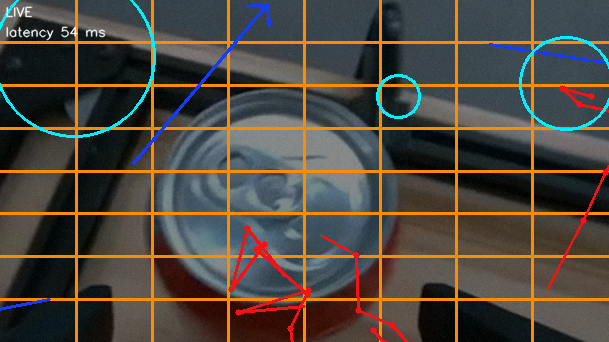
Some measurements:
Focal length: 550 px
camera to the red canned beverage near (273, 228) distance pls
126 millimeters
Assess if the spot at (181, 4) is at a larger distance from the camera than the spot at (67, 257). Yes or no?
yes
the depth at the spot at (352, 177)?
133 millimeters
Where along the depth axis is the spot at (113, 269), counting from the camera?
238 millimeters
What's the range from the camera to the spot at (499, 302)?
252 millimeters
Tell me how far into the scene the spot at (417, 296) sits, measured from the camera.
249 millimeters
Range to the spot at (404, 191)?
271 millimeters
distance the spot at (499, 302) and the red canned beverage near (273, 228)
162 millimeters
